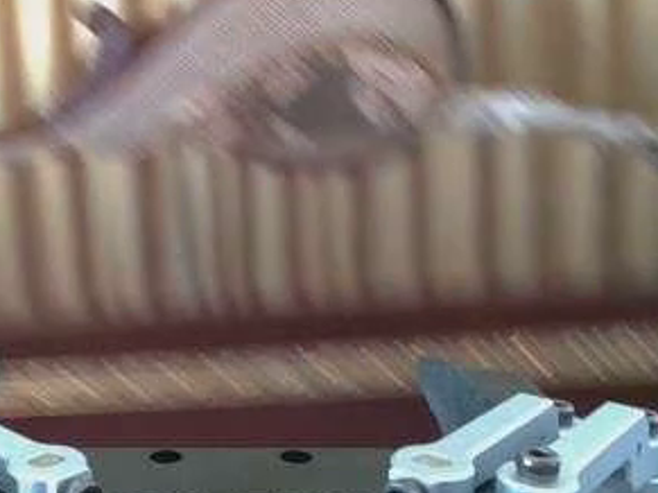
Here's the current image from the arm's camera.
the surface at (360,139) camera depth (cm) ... 171.3
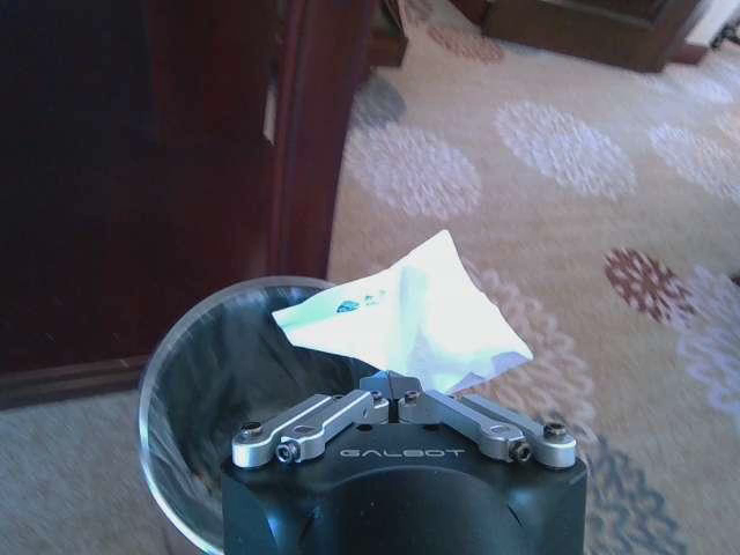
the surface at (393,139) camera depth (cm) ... 105.7
